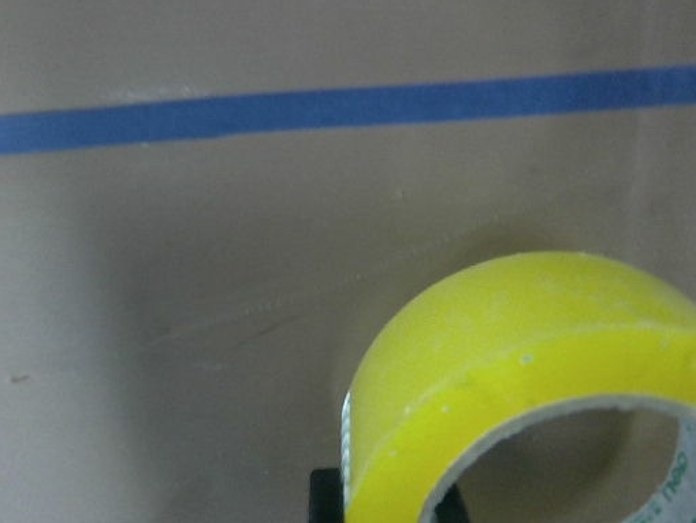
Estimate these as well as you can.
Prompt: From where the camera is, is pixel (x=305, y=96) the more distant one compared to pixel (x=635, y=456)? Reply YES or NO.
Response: NO.

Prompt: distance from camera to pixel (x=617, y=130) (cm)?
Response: Roughly 17.5 cm.

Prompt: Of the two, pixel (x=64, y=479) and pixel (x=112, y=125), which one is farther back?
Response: Pixel (x=64, y=479).

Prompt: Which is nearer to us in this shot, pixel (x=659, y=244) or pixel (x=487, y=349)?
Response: Pixel (x=487, y=349).

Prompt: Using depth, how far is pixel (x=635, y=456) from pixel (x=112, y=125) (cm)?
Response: Roughly 18.7 cm.

